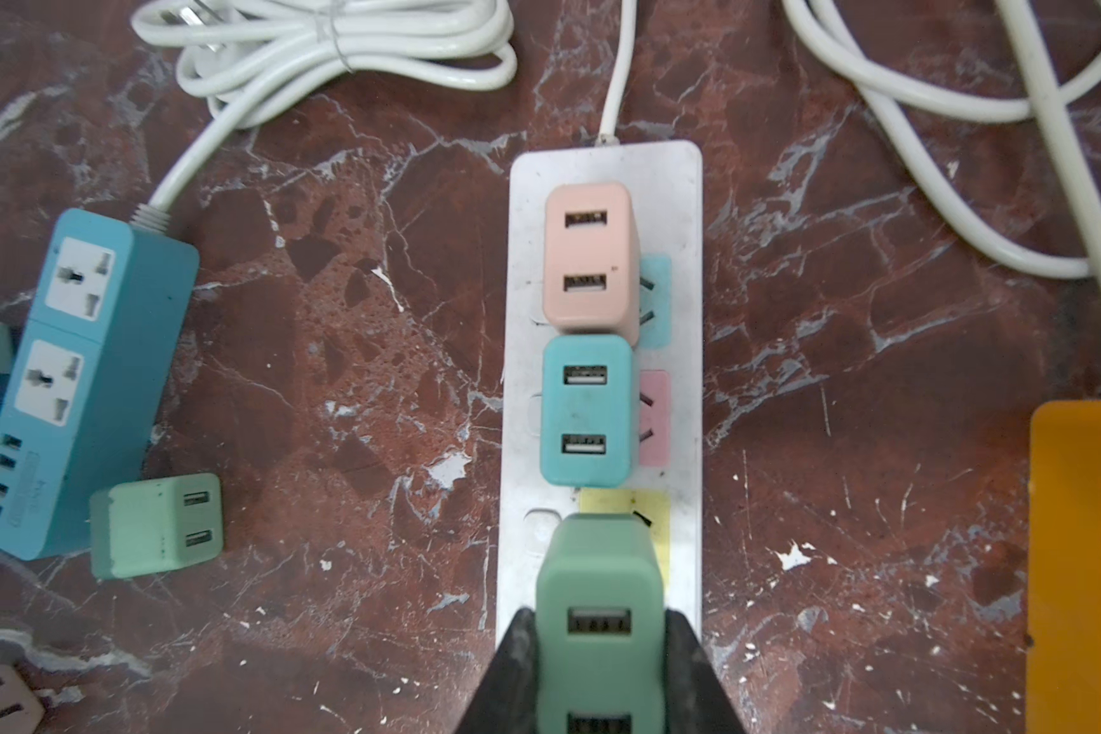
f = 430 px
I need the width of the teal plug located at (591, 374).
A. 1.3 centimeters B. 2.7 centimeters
B. 2.7 centimeters
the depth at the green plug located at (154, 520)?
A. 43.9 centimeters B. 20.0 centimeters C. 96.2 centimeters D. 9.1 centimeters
B. 20.0 centimeters
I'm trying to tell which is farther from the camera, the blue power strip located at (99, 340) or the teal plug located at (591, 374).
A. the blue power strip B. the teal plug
A. the blue power strip
